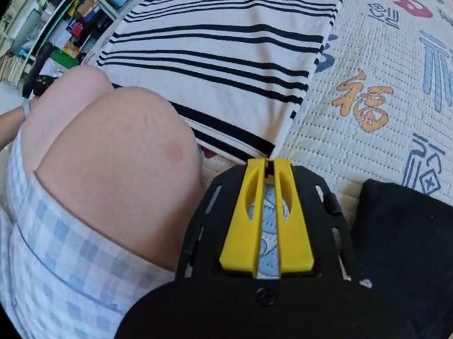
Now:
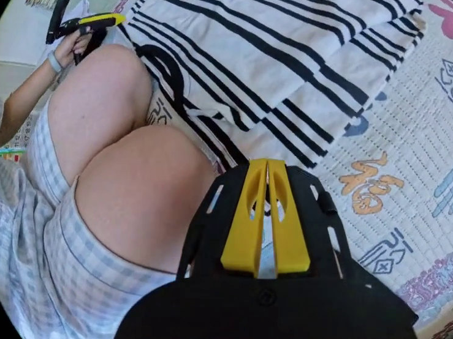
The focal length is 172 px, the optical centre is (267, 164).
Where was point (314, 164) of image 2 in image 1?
[300, 99]
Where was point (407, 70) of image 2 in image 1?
[343, 16]
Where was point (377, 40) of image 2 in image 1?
[311, 6]
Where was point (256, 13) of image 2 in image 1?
[207, 19]
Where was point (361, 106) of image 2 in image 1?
[321, 44]
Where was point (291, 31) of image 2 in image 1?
[239, 20]
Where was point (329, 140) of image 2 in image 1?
[305, 74]
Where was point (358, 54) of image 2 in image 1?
[300, 17]
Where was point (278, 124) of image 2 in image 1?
[253, 82]
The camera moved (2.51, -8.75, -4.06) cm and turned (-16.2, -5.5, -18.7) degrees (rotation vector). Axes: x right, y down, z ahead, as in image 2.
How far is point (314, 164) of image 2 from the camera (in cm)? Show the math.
In image 1: (300, 99)
Lens distortion: small
With the camera's turn undone = (300, 99) rotated by (16.2, 5.5, 18.7) degrees = (356, 53)
Parallax in y = 53 - 164 = -111 px
Pixels from centre = 53 - 164 = -111 px
Depth = (focal length · move down - pixels from centre · move ahead) / parallax = (172 · (-8.75) - (-111) · (-4.06)) / (-111) = (-1505 - 450.66) / (-111) = -1955.66 / (-111) = 17.6 cm
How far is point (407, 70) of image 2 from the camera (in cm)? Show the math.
In image 1: (343, 16)
Lens distortion: too large to triangulate
Estimated depth ≈ 14.0 cm
